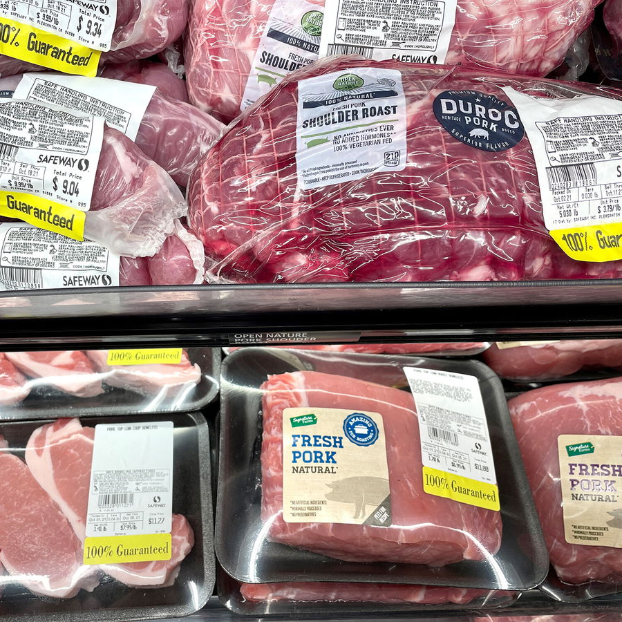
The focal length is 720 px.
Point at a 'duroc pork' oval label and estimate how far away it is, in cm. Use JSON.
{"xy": [479, 119], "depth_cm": 38.4}
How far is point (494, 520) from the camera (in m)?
0.462
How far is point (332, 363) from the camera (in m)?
0.539
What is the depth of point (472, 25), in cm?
42.8
